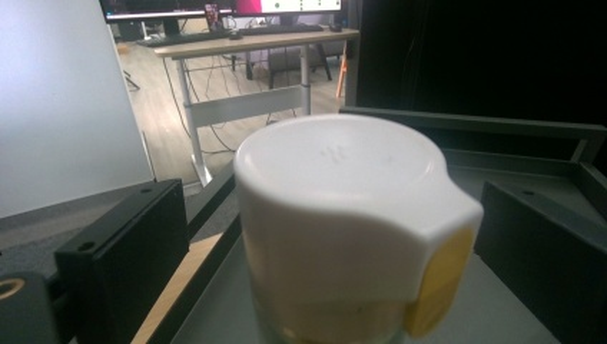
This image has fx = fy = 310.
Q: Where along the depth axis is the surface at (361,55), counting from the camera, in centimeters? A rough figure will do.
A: It's roughly 142 cm from the lens.
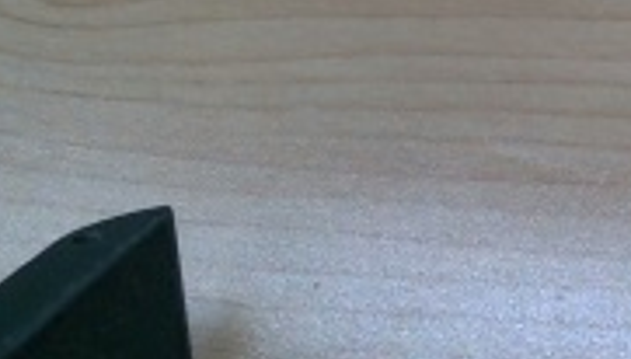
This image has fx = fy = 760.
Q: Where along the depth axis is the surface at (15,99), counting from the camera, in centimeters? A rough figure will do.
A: It's roughly 13 cm from the lens.
